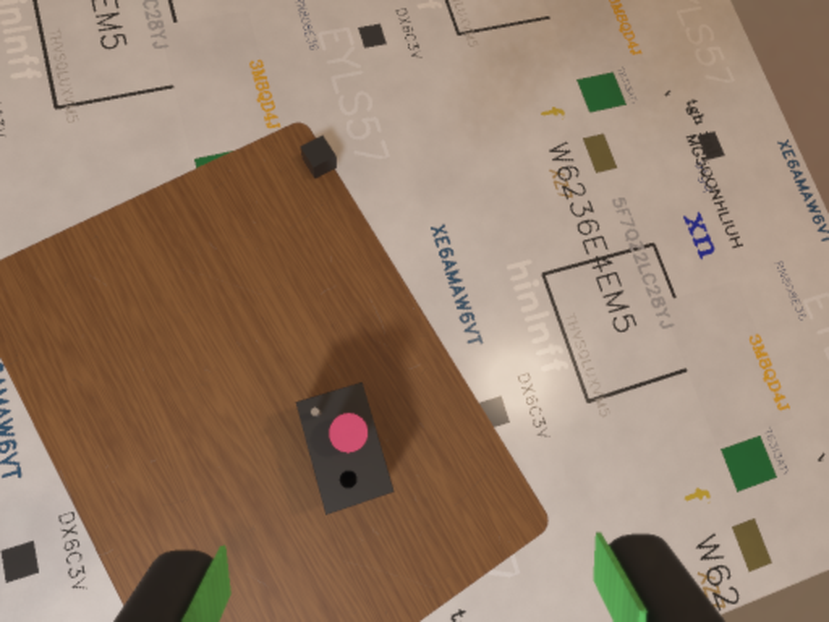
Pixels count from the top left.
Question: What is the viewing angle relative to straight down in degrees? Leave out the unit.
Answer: 14

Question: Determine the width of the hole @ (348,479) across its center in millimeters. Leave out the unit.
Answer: 11

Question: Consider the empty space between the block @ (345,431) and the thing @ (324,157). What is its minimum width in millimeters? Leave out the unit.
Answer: 173

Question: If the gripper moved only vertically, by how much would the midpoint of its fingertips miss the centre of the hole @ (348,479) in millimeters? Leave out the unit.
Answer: 13

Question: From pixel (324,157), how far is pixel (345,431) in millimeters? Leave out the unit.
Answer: 223

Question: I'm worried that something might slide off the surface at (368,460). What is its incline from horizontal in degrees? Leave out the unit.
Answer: 0

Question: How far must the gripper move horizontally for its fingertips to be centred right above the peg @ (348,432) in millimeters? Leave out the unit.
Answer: 28

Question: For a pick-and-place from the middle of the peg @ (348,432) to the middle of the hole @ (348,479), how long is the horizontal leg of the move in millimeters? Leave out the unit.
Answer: 28

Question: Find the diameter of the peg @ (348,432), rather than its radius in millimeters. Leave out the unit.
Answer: 21

